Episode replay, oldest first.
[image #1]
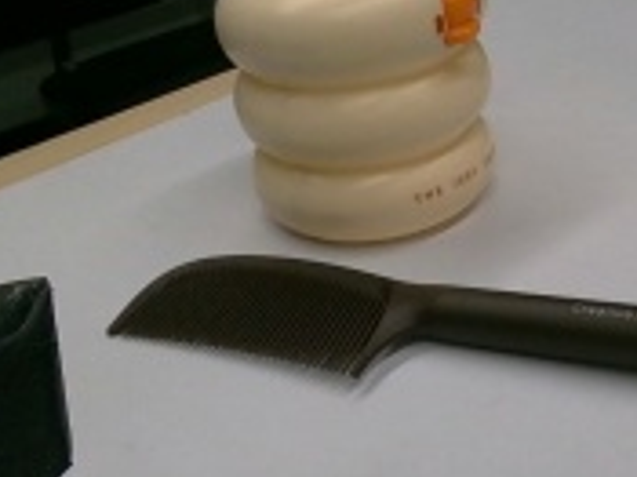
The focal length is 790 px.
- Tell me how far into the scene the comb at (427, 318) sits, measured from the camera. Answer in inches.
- approx. 9.9 inches
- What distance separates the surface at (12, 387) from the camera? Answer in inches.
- approx. 3.3 inches
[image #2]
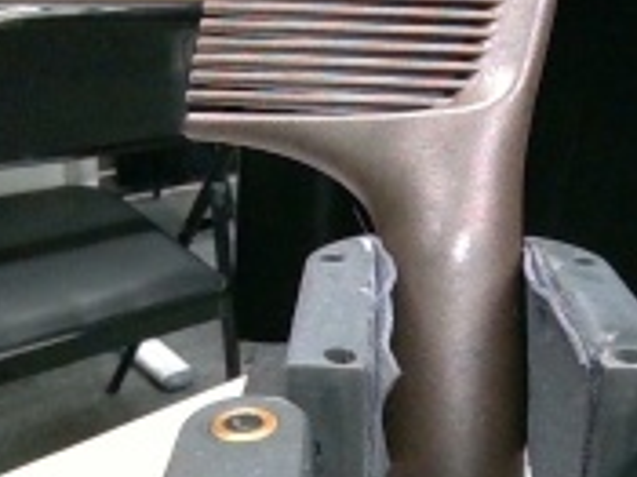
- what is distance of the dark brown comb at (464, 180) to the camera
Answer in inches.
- approx. 4.0 inches
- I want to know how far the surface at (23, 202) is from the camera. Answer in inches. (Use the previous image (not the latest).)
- approx. 16.1 inches
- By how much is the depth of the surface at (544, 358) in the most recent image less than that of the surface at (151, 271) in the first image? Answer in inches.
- 9.3 inches
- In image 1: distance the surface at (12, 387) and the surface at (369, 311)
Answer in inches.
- approx. 7.4 inches
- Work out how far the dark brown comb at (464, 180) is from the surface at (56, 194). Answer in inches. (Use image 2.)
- approx. 47.6 inches
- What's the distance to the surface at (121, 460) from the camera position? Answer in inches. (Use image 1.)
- approx. 9.3 inches
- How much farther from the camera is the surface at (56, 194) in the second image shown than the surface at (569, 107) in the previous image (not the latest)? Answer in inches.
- 32.9 inches
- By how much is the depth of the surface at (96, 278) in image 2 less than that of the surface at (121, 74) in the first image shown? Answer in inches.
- 9.6 inches
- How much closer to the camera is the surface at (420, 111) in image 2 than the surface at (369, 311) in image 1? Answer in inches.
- 6.2 inches
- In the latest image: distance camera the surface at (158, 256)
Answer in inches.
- approx. 42.9 inches
